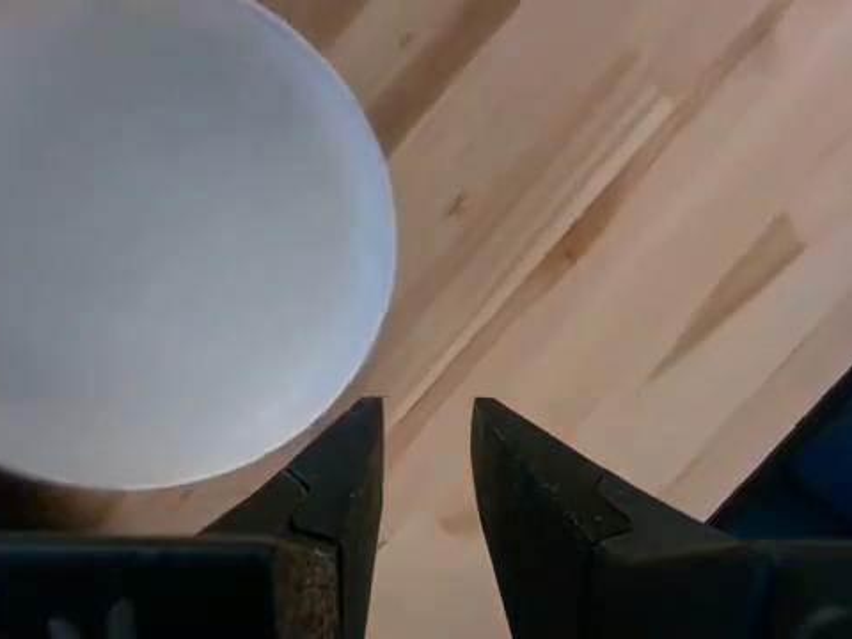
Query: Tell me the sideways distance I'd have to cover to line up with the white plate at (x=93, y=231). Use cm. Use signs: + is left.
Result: 11.7
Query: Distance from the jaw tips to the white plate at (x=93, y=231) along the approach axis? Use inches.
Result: 4.5
